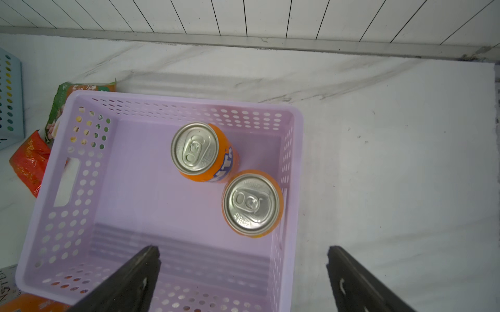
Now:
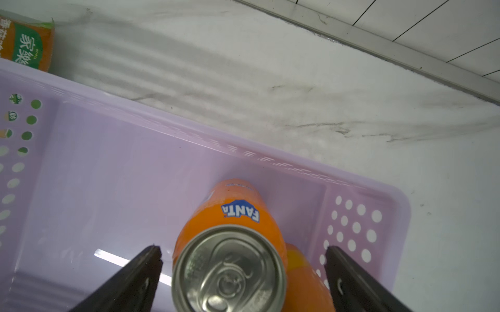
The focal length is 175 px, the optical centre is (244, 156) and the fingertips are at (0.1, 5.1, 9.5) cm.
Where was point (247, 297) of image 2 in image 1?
[202, 151]
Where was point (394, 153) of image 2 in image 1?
[327, 106]
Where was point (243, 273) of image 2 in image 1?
[200, 143]
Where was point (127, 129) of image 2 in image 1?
[154, 127]
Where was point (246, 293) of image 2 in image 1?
[201, 150]
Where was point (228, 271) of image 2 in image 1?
[193, 142]
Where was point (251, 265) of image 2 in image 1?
[203, 139]
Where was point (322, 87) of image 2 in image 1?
[267, 77]
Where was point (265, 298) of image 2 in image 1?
[210, 151]
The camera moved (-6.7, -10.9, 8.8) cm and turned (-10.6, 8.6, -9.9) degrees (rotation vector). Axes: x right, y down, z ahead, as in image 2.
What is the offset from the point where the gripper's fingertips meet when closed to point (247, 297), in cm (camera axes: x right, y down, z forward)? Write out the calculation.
In image 1: (202, 151)
Lens distortion: small
Without the rotation = (202, 151) rotated by (10.6, -8.6, 9.9) degrees = (176, 107)
Parallax in y = 107 - 297 = -190 px
Pixels from centre = 107 - 156 = -49 px
Depth = (focal length * move down - pixels from centre * move ahead) / parallax = (175 * (-10.9) - (-49) * 8.8) / (-190) = (-1907.5 - (-431.2)) / (-190) = -1476.3 / (-190) = 7.8 cm
Right of the camera ~ 0.2 cm
Down from the camera ~ 5.9 cm
From the fingertips = (right, down, depth) - fingertips = (0.2, 5.9, 7.8) - (0.1, 5.1, 9.5) = (0.1, 0.8, -1.7) cm
If I closed now, would that point be between the fingertips? yes
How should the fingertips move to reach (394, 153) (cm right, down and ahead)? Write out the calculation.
In image 1: (327, 106)
Lens distortion: small
Without the rotation = (327, 106) rotated by (10.6, -8.6, 9.9) degrees = (311, 86)
Parallax in x = 311 - 394 = -83 px
Pixels from centre = 311 - 244 = 67 px
Depth = (focal length * move right - pixels from centre * move ahead) / parallax = (175 * (-6.7) - 67 * 8.8) / (-83) = (-1172.5 - 589.6) / (-83) = -1762.1 / (-83) = 21.2 cm
Right of the camera = (x - centre x) * depth / focal length = (394 - 244) * 21.2 / 175 = 18.2 cm
Down from the camera = (y - centre y) * depth / focal length = (153 - 156) * 21.2 / 175 = -0.4 cm
From the fingertips = (right, down, depth) - fingertips = (18.2, -0.4, 21.2) - (0.1, 5.1, 9.5) = (18.1, -5.5, 11.7) cm
If I closed now, would that point be between the fingertips? no
